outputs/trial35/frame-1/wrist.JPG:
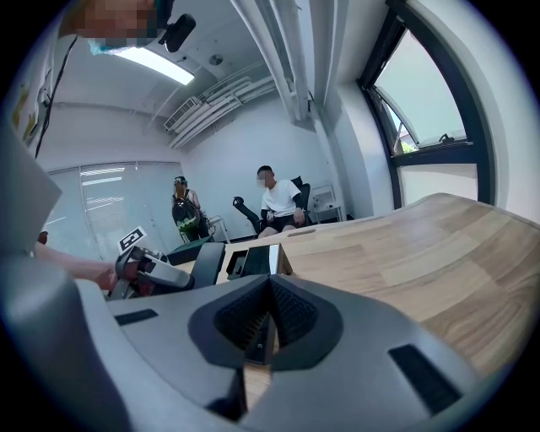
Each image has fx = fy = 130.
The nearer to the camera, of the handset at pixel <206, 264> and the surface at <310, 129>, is the handset at pixel <206, 264>.
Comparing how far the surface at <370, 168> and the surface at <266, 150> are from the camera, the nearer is the surface at <370, 168>.
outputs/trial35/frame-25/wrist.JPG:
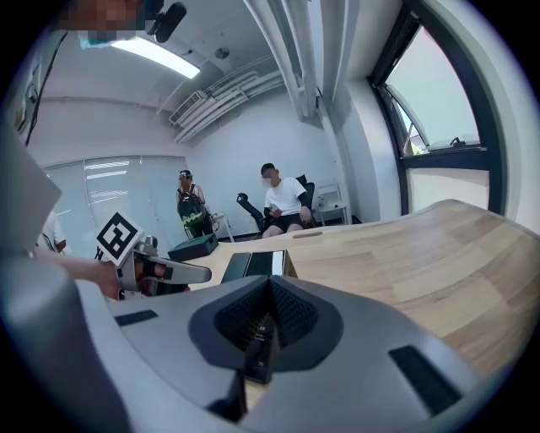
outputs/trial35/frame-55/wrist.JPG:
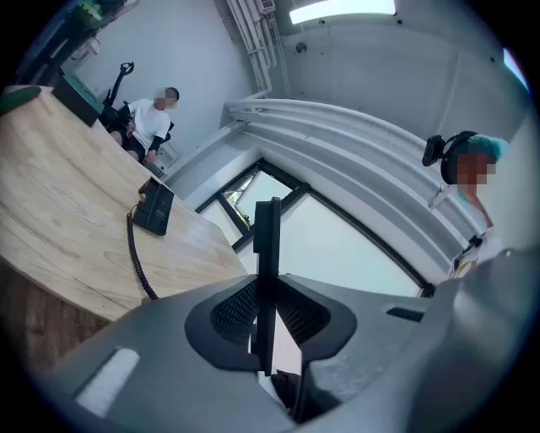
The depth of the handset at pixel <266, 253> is 0.11 m.
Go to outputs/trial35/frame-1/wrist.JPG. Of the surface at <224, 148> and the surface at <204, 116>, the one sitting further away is the surface at <224, 148>.
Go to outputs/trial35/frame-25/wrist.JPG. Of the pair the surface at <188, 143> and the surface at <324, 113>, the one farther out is the surface at <188, 143>.
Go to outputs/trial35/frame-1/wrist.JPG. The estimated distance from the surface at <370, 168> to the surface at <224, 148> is 2.65 m.
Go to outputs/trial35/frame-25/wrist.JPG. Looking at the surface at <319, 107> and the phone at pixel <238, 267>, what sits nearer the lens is the phone at pixel <238, 267>.
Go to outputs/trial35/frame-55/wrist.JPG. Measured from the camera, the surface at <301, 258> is 1.17 m away.
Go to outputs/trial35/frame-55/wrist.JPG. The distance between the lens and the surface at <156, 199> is 0.36 m.
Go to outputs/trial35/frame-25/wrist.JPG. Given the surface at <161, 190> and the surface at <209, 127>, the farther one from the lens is the surface at <209, 127>.
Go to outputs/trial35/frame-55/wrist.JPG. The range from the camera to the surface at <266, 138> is 1.77 m.
